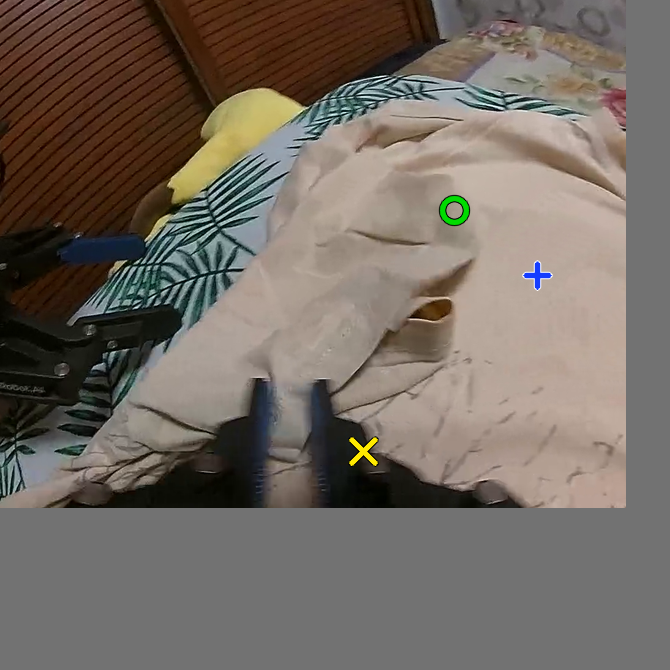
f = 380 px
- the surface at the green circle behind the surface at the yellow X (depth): 3.4 inches
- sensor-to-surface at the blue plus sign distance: 5.7 inches
